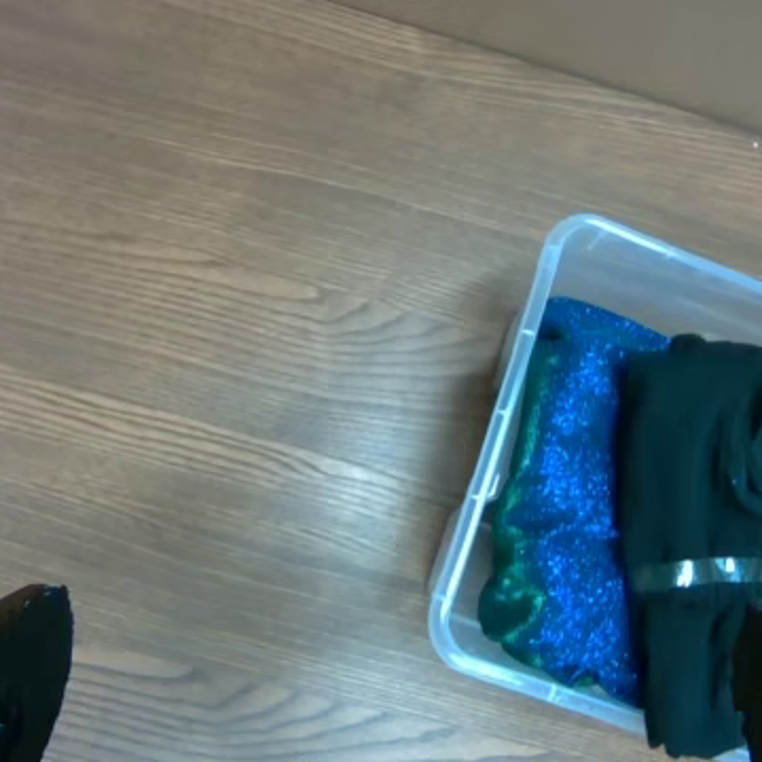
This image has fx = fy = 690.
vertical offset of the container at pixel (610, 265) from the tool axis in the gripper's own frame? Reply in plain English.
The gripper's vertical error to the container at pixel (610, 265), expressed in its own frame, is 2 inches down.
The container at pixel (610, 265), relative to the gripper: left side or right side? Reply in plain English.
From the hand's current position, the container is to the right.
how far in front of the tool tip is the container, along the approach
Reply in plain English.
The approach depth from the fingertips to the container is about 14 inches.
